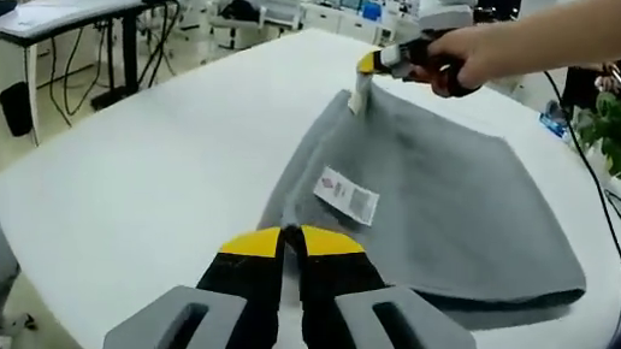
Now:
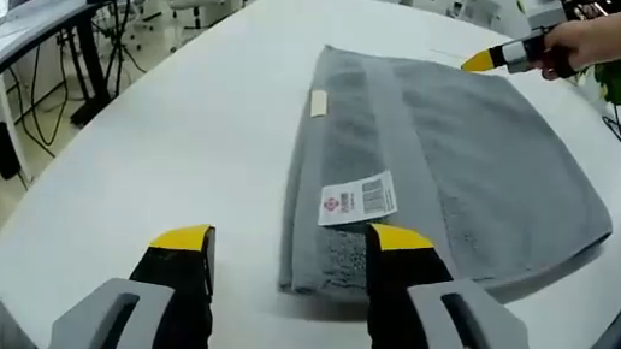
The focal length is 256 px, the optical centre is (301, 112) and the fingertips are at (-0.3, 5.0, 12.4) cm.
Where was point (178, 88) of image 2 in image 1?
[204, 94]
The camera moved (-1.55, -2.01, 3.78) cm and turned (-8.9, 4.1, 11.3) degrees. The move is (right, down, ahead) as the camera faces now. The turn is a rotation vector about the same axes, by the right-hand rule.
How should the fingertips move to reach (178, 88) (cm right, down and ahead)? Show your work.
In image 1: (204, 94)
Lens distortion: too large to triangulate
Estimated depth ~ 27.8 cm
Right of the camera ~ -14.6 cm
Down from the camera ~ -2.8 cm
From the fingertips = (right, down, depth) - fingertips = (-14.6, -2.8, 27.8) - (-0.3, 5.0, 12.4) = (-14.3, -7.8, 15.4) cm
Between the fingers? no
